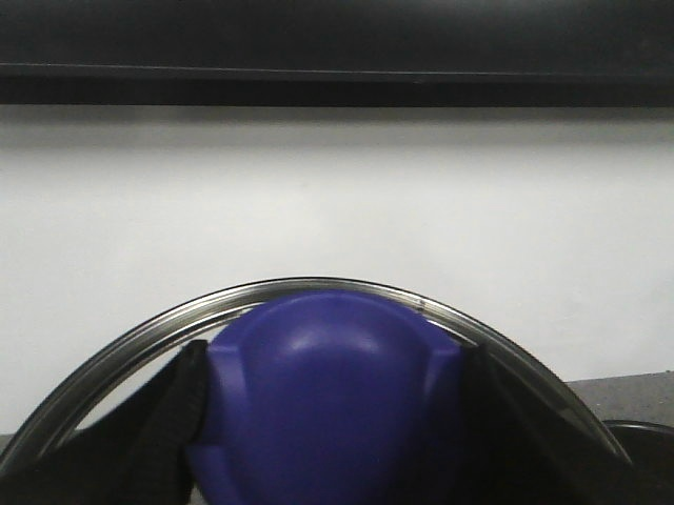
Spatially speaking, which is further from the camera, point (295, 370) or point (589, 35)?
point (589, 35)

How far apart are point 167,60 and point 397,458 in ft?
0.875

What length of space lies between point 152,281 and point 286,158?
0.480ft

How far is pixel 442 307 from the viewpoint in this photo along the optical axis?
0.190m

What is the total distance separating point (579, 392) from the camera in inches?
20.99

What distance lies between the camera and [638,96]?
36.1cm

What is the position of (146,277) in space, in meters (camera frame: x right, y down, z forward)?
(-0.150, 0.036, 0.411)

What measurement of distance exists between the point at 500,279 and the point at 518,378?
1.294 feet

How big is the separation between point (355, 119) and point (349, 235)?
3.78 inches

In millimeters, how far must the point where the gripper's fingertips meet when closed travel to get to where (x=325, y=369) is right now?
5

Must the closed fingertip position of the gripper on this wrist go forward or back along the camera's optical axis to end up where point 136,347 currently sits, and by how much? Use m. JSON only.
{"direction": "forward", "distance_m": 0.050}

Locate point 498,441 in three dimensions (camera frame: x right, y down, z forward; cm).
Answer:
(3.0, 3.9, 9.8)

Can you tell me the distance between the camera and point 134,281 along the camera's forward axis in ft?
1.348

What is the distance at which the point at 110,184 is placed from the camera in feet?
1.227

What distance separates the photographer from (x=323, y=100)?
1.063 ft

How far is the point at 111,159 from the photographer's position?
1.203ft

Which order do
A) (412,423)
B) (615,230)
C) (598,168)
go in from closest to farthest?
(412,423) < (598,168) < (615,230)

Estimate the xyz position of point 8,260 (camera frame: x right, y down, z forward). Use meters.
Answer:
(-0.241, 0.021, 0.385)

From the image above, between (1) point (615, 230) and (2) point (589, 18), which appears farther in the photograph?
(1) point (615, 230)

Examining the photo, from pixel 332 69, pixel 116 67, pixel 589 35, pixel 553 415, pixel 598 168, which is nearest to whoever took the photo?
pixel 553 415

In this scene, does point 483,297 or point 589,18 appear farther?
point 483,297

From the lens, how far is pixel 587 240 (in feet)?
1.552

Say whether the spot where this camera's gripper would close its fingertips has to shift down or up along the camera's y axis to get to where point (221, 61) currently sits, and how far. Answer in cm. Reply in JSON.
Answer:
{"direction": "up", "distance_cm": 13.3}

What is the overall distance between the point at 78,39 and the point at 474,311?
0.381m

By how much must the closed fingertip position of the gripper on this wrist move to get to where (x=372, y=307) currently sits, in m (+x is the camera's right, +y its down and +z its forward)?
(0.008, -0.015, 0.004)

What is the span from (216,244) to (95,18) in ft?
0.585

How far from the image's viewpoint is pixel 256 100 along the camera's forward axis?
31.6 centimetres
